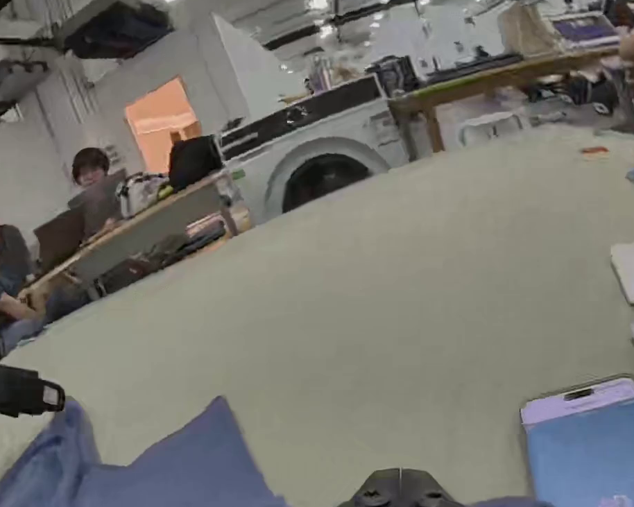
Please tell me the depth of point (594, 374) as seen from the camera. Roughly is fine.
184 mm.
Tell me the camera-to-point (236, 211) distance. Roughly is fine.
1472 mm.
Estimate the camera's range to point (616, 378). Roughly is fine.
170 mm.
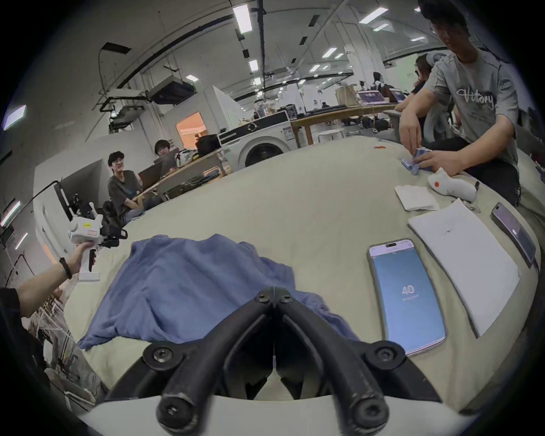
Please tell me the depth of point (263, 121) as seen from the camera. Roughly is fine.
1115 mm.
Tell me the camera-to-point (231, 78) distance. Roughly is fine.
5587 mm.
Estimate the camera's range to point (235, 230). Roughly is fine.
372 mm.
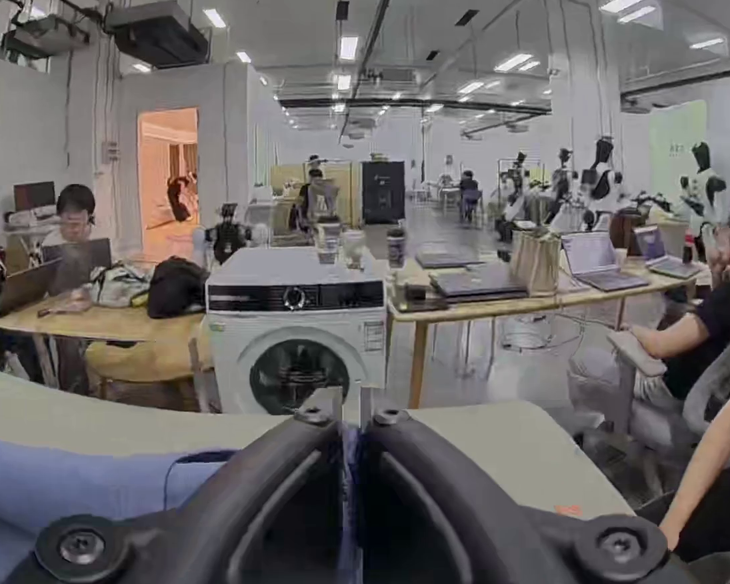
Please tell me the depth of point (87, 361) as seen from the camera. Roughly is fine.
1427 mm.
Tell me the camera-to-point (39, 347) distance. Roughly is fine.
1252 mm.
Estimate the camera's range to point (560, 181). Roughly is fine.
4614 mm.
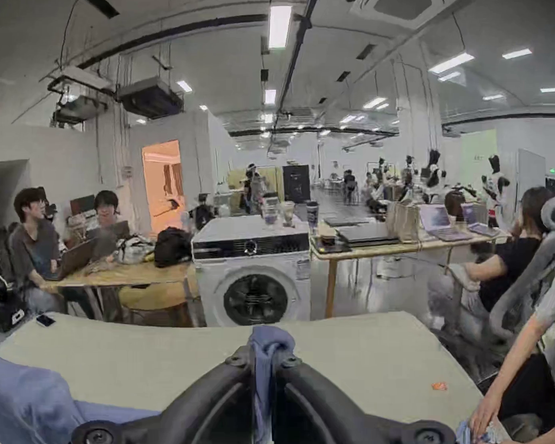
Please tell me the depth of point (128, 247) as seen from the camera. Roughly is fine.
1061 mm.
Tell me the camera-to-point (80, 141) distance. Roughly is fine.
4030 mm.
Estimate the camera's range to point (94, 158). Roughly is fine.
4528 mm.
